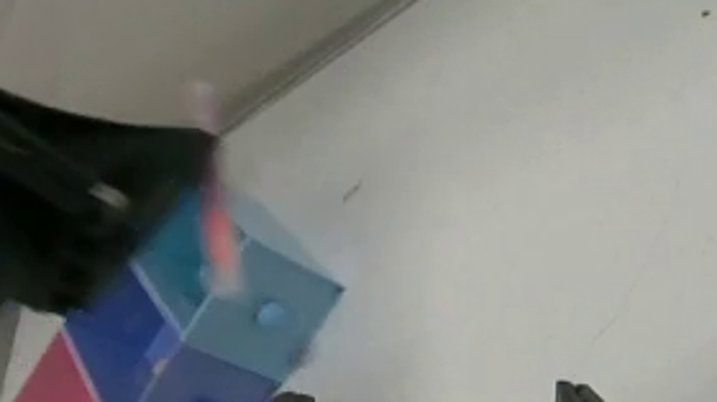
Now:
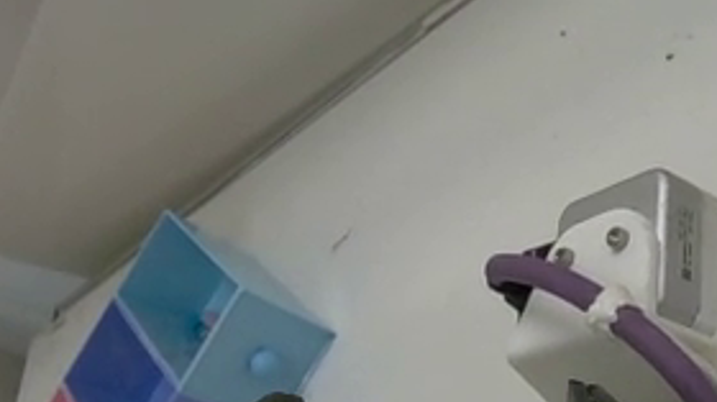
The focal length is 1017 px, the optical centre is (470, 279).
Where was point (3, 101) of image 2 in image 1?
[6, 33]
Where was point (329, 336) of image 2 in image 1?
[337, 290]
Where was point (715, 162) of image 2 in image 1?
out of view
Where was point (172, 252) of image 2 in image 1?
hidden
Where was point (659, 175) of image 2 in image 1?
moved
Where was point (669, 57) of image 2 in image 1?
[705, 14]
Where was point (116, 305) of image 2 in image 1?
hidden
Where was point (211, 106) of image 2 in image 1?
[220, 46]
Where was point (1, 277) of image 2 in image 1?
hidden
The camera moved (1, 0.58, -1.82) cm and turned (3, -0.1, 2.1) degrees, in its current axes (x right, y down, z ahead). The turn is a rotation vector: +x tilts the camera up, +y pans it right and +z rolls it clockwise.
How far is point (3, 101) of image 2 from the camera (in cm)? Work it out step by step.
Same point in image 1: (6, 33)
Lens distortion: small
Corrected for the turn = (6, 33) rotated by (-3, 0.1, -2.1) degrees = (5, 106)
Disparity in y = 106 − 101 = 5 px, too small to triangulate
Depth by eye ≈ 83.5 cm
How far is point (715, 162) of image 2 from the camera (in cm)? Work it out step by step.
Same point in image 1: out of view, so can't triangulate
Depth by eye ≈ 48.5 cm
